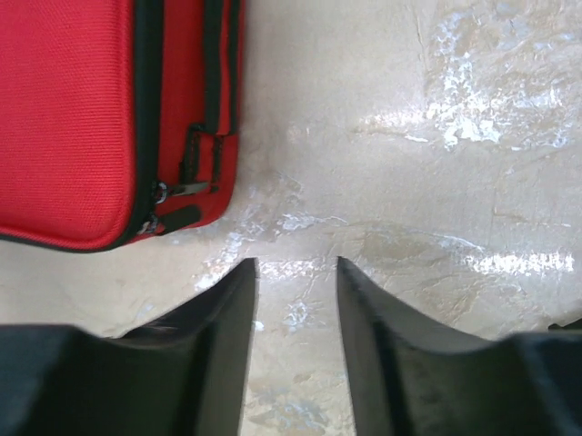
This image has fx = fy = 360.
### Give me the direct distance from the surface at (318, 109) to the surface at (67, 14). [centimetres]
Straight line: 13.5 cm.

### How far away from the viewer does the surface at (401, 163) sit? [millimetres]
It's 216 mm away.

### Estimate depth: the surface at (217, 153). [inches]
The depth is 8.4 in.

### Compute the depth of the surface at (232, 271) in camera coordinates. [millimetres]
I'd estimate 123 mm.

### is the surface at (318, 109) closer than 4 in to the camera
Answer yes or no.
No.

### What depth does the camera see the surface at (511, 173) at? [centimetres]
That's 19.9 cm.

